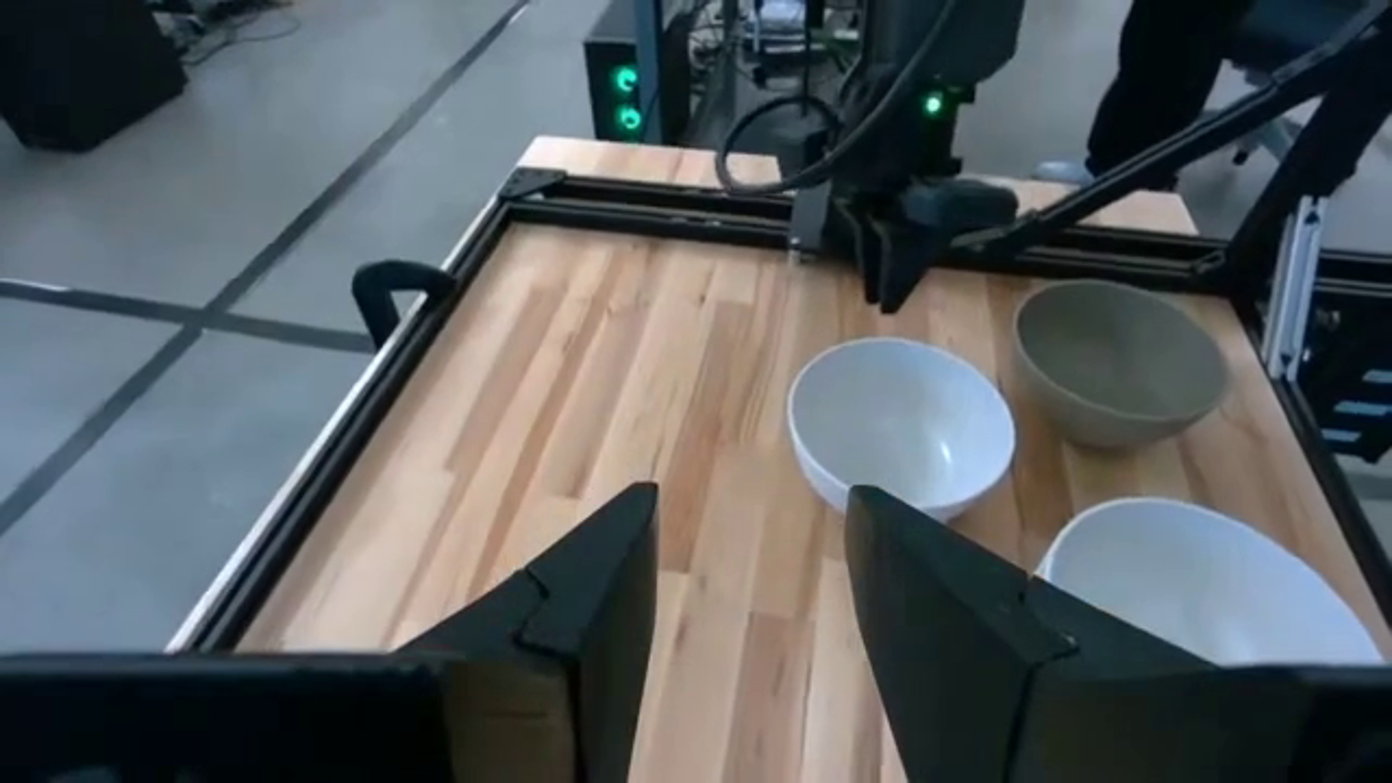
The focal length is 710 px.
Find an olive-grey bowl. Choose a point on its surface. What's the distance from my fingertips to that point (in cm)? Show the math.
Where the fingertips would meet: pixel (766, 521), depth ≈ 11.0 cm
Olive-grey bowl: pixel (1119, 359), depth ≈ 56.9 cm
Ahead = object depth − fingertip depth = 56.9 − 11.0 = 45.9 cm
Right of the fingertips ≈ 33.0 cm
Down from the fingertips ≈ -5.0 cm
Straight-line distance = √(ahead² + right² + down²) = √(45.9² + 33.0² + (-5.0)²) = 56.8 cm
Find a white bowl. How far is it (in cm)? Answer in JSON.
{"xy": [901, 427], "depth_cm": 53.9}
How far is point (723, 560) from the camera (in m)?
0.487
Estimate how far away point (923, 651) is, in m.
0.079
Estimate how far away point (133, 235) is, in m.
2.323
